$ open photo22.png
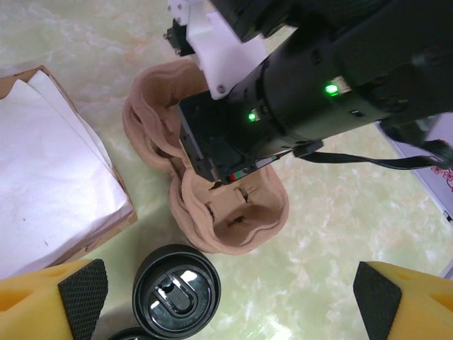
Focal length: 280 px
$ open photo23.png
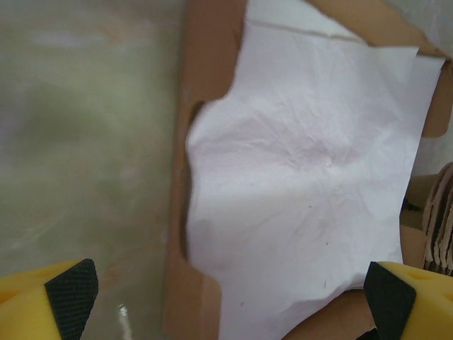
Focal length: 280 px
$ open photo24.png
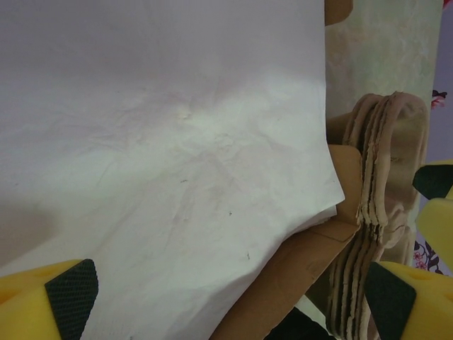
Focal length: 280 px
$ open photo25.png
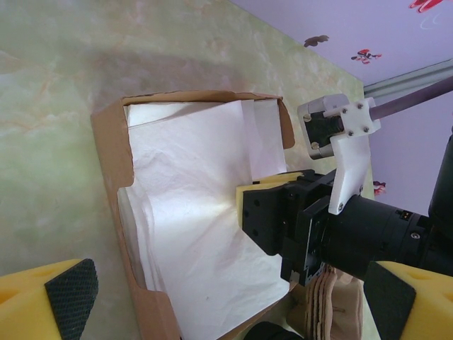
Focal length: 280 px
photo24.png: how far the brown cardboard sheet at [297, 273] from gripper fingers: 10.7 centimeters
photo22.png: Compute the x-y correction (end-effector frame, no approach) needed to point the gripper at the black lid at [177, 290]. left by 5.1 centimeters, down by 15.9 centimeters
